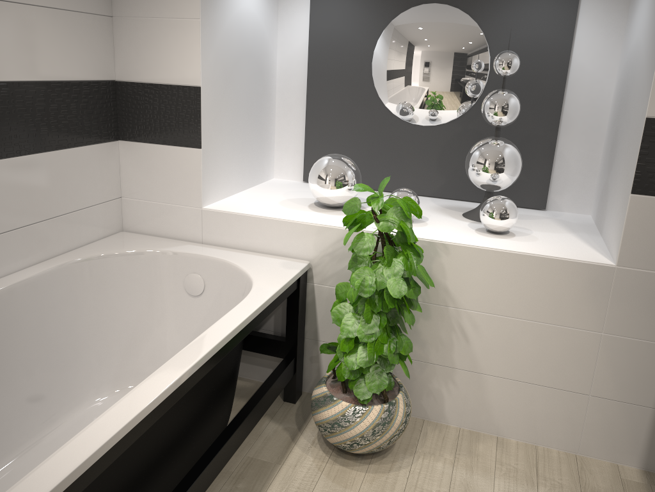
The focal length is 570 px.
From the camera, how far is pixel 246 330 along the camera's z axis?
2.01 m

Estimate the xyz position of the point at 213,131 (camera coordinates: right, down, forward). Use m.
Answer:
(-0.54, -0.46, 2.68)

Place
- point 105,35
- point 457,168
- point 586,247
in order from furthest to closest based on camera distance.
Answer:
point 457,168, point 105,35, point 586,247

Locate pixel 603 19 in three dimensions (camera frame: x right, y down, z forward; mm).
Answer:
(1316, -990, 2704)

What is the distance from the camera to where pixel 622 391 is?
2.27m

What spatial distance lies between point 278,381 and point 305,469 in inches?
14.6

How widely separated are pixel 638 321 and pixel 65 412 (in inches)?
92.3

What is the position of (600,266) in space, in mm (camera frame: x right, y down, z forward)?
(1047, 149, 2177)

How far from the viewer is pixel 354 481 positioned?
85.5 inches

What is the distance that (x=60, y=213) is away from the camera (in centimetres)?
243

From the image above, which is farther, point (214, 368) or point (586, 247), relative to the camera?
point (586, 247)

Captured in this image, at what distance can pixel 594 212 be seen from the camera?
2.83 m

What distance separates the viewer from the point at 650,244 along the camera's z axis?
82.8 inches

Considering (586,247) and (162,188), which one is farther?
(162,188)

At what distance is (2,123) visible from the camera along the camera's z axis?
2.10m

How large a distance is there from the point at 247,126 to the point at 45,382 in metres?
1.55

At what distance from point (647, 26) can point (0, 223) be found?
2.59m

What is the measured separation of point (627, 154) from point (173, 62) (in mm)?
1944

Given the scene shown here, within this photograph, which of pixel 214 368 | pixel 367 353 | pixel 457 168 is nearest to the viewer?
pixel 214 368

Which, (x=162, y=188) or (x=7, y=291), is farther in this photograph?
(x=162, y=188)

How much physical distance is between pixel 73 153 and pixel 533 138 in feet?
7.24

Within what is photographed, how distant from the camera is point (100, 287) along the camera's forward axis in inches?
99.0

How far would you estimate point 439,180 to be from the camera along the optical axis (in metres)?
3.11
